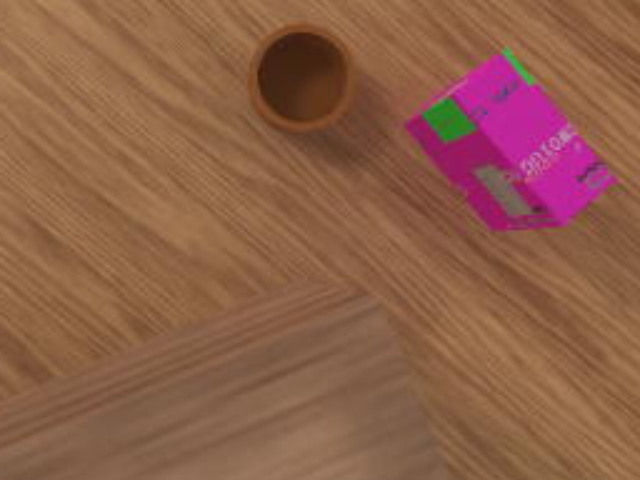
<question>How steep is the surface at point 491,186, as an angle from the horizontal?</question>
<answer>~90 degrees</answer>
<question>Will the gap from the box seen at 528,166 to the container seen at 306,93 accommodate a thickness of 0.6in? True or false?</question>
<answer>true</answer>
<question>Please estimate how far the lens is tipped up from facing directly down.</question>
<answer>~7 degrees</answer>
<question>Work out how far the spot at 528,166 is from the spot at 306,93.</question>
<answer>~4.7in</answer>
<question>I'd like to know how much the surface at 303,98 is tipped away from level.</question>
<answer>~0 degrees</answer>
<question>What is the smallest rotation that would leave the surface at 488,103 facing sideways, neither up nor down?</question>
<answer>~90 degrees</answer>
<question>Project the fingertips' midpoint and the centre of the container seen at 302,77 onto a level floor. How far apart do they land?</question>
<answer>~5.2in</answer>
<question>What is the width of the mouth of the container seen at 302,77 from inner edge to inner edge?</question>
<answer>~1.6in</answer>
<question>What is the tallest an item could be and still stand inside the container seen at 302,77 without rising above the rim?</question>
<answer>~1.0in</answer>
